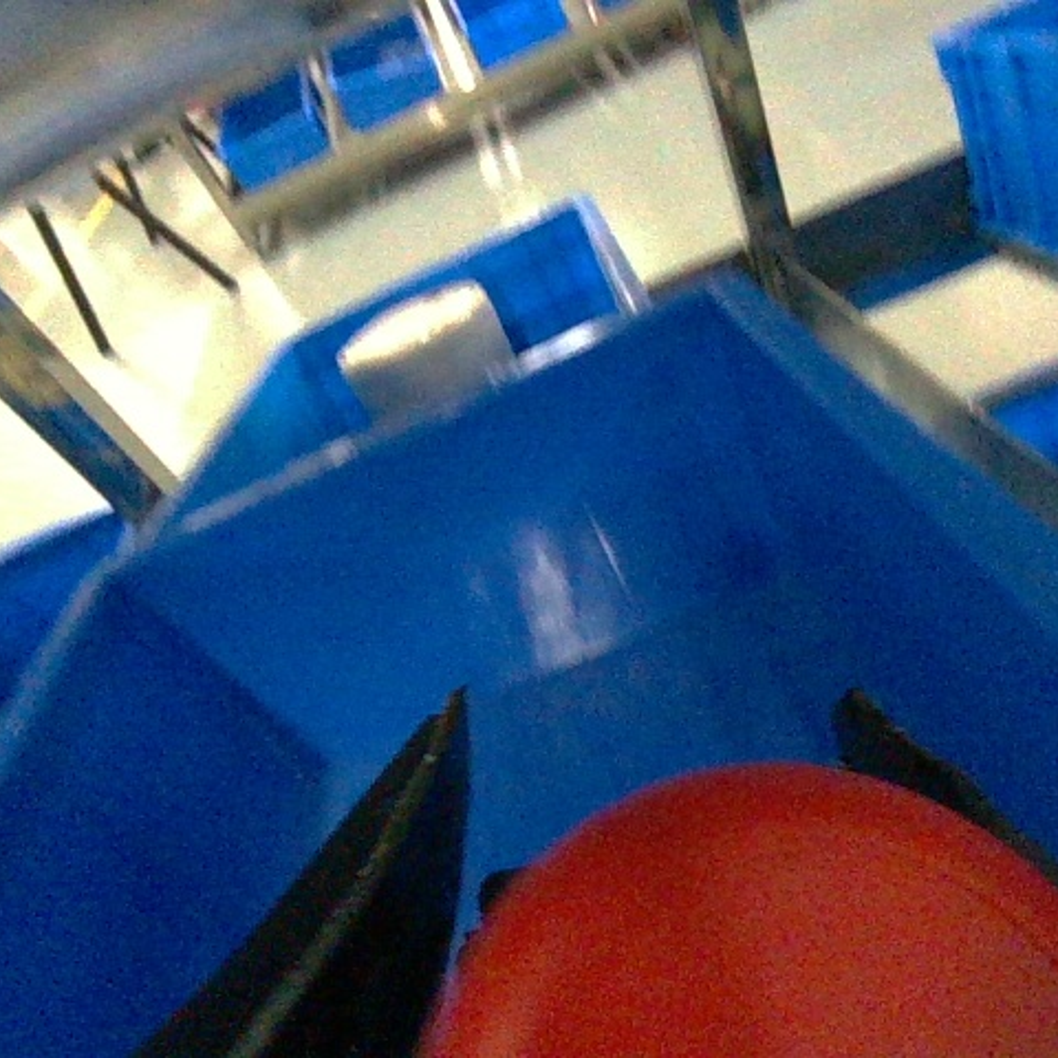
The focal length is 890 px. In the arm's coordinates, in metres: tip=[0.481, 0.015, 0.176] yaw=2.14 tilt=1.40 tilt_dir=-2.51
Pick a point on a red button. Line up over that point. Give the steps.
Red button: pixel (812, 924)
Going straight down, the gripper lands: below the picture
Error right in the picture ≈ 0.017 m
Error up in the picture ≈ -0.032 m (measured in the arm's xy plane; from this camera angle, the point appears above the landing spot)
Picture right, in the arm's axes = (cos(yaw), sin(yaw)) = (cos(2.14), sin(2.14)) = (-0.539, 0.842)
Picture up, in the arm's axes = (-sin(yaw), cos(yaw)) = (-0.842, -0.539)
Move = error right · picture right + error up · picture up = 0.017 · (-0.539, 0.842) + (-0.032) · (-0.842, -0.539) = (0.018, 0.032) m
Target = tip + move = (0.481, 0.015) + (0.018, 0.032) = (0.499, 0.047) m
Length of the move = √(0.018² + 0.032²) = 0.037 m
Lined up to begin with (within 0.02 m)? 0.037 ≥ 0.02, so no
